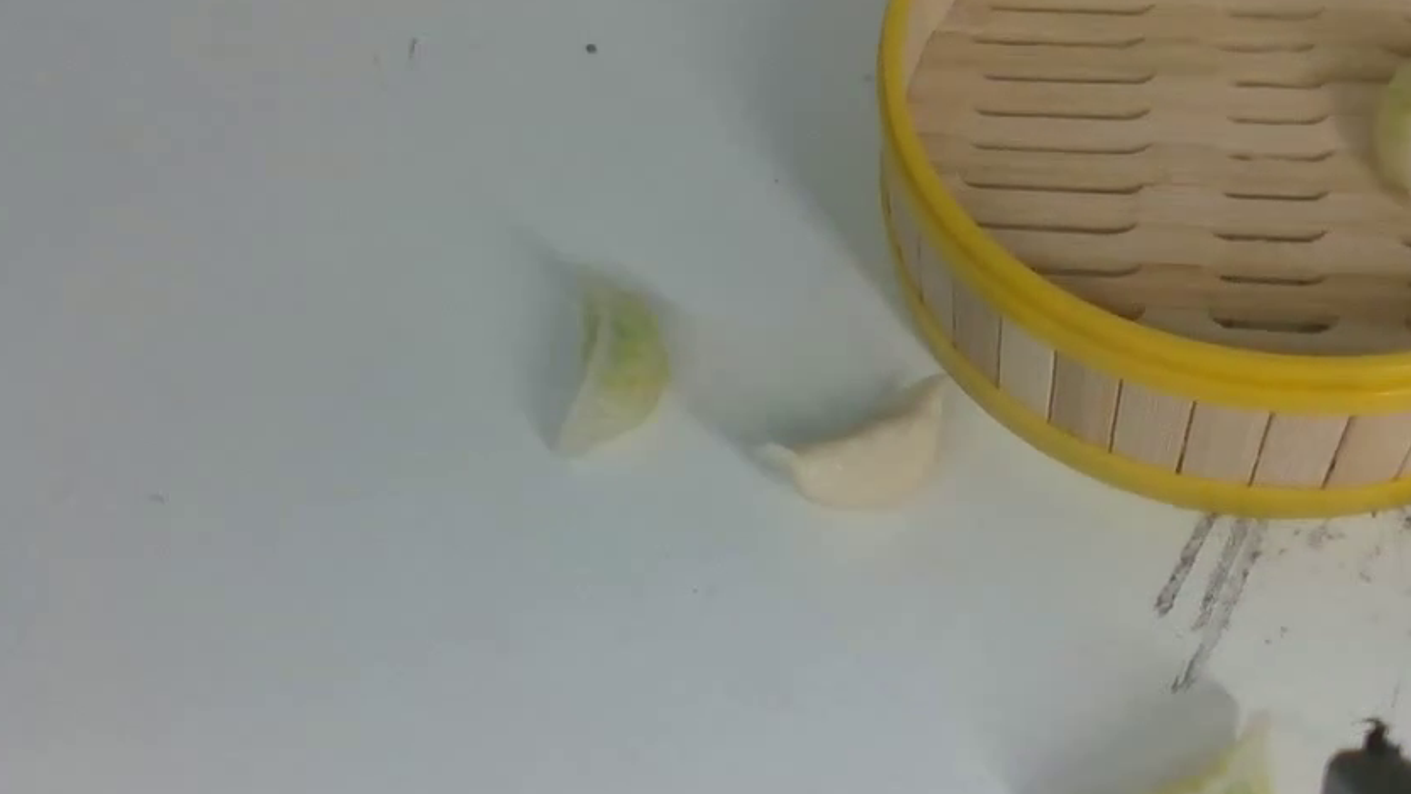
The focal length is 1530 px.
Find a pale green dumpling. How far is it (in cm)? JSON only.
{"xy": [625, 347], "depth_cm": 45.0}
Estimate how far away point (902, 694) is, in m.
0.403
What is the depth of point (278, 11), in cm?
55.3
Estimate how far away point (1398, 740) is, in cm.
38.6
